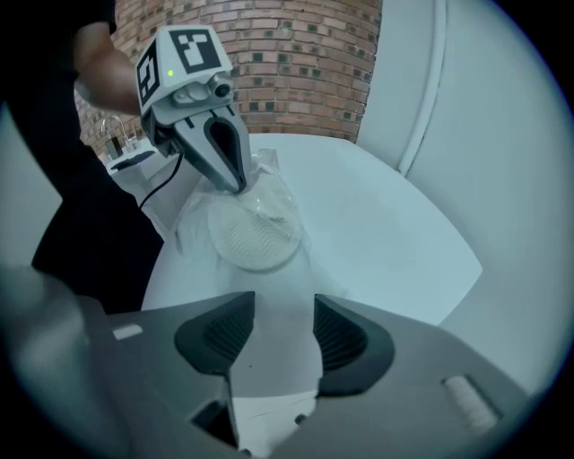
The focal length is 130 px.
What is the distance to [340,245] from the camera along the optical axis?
0.165 metres

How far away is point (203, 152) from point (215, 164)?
0.061 ft

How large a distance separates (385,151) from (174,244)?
787 mm

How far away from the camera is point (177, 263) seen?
0.423 feet

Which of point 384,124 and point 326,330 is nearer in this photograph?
point 326,330

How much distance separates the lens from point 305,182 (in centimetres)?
26.4

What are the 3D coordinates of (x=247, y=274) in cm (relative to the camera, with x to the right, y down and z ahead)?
(-4.0, 4.7, 13.0)

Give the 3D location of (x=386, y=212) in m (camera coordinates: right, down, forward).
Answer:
(0.188, -0.031, 0.222)

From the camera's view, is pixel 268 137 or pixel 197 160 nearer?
pixel 197 160

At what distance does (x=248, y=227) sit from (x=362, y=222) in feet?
0.556

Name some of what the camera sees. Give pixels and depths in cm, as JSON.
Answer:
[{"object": "footwear", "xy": [254, 235], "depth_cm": 13.8}]

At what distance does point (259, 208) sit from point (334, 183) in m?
0.189

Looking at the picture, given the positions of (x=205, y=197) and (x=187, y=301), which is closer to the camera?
(x=187, y=301)

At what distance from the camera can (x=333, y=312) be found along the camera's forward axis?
6.9cm

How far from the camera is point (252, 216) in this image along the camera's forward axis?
0.151m

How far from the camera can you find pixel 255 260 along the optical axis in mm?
125

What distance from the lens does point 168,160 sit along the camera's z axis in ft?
1.088

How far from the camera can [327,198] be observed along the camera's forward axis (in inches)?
9.13
